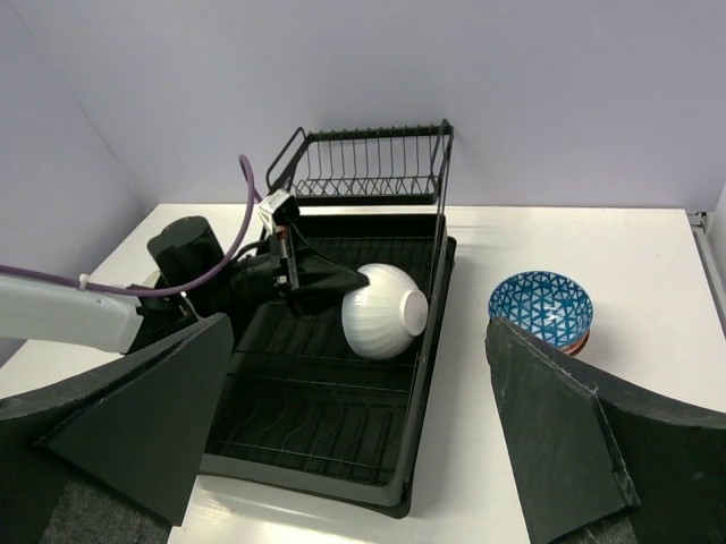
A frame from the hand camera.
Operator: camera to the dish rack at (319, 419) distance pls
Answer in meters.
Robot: Around 0.554 m.
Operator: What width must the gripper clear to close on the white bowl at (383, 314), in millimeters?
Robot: Around 101 mm.
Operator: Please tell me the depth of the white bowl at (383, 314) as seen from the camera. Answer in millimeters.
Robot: Around 506 mm.
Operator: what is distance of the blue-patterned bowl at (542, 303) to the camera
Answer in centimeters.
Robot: Around 57.9 cm.
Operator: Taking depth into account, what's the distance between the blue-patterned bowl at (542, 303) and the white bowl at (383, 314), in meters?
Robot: Around 0.220 m.
